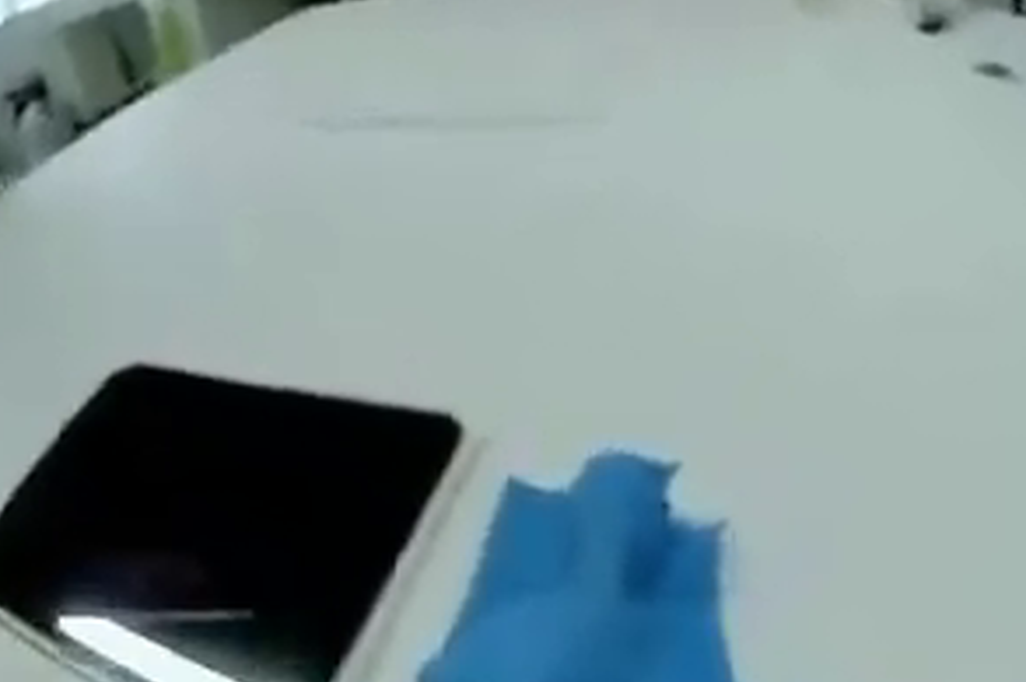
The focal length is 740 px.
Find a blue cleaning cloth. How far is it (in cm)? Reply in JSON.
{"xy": [583, 655], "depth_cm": 20.7}
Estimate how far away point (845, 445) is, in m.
0.280
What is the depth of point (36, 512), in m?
0.296
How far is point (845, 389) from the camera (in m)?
0.303
